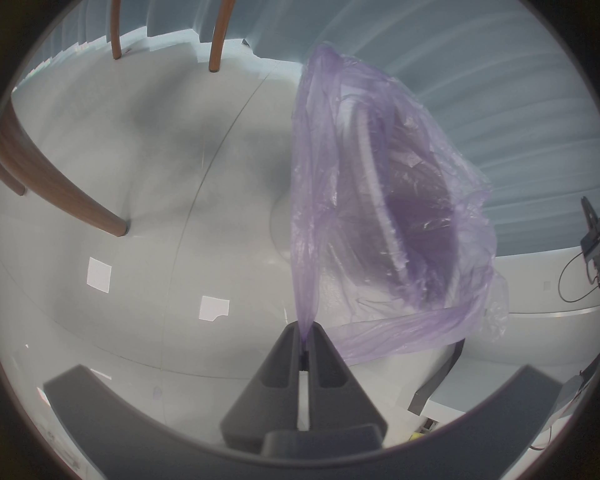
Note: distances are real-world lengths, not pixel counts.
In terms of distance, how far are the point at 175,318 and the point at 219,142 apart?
32.9 cm

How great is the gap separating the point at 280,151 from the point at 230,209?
0.176 m

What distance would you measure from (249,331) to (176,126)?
418 mm

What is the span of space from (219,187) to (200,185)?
0.115ft

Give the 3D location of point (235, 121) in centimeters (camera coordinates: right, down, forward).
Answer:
(-13.8, -25.8, 28.5)

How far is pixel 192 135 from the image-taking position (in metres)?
0.242

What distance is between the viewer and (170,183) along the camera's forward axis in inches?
8.79

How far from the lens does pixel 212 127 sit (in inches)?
10.27

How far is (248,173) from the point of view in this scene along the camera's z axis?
0.296 m

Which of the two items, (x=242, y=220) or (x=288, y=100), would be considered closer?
(x=242, y=220)

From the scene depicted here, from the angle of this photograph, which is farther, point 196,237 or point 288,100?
point 288,100

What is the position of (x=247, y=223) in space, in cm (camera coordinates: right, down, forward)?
(-9.7, -3.2, 28.9)

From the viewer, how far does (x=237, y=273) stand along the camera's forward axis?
273 mm

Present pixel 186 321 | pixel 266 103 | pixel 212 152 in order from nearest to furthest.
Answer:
pixel 186 321, pixel 212 152, pixel 266 103

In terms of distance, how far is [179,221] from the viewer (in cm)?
22.9

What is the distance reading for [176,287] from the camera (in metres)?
0.217

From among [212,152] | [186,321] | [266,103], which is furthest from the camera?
[266,103]

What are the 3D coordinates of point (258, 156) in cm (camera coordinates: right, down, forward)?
(-8.6, -17.5, 30.8)

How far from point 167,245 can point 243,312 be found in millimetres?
173

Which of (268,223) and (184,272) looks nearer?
(184,272)

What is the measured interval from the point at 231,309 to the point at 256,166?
276mm

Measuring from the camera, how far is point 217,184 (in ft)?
0.871

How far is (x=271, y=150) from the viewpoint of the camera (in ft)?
1.062
